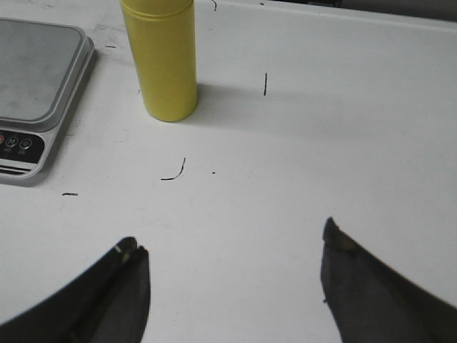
Q: If the gripper must move away from the tall yellow plastic squeeze bottle at pixel <159, 25>, should it shift right or left in this view?
Options: right | left
A: right
Q: Suppose a hand presses on the camera-view right side of the tall yellow plastic squeeze bottle at pixel <159, 25> and shoves it sideways; will the tall yellow plastic squeeze bottle at pixel <159, 25> go away from the gripper or toward the gripper?
Options: toward the gripper | away from the gripper
A: away from the gripper
Q: Is the scale at pixel <45, 57> closest to the left or right edge of the photo?
Options: left | right
A: left
